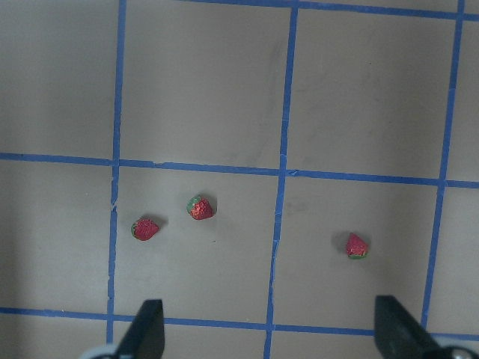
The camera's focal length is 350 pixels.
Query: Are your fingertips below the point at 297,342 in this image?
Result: No.
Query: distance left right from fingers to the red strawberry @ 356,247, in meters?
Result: Right 0.15 meters.
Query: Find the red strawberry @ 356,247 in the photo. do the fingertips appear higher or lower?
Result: Lower.
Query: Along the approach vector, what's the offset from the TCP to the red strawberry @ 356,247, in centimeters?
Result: 33 centimeters.
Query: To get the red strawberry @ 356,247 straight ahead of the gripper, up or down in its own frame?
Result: Down.
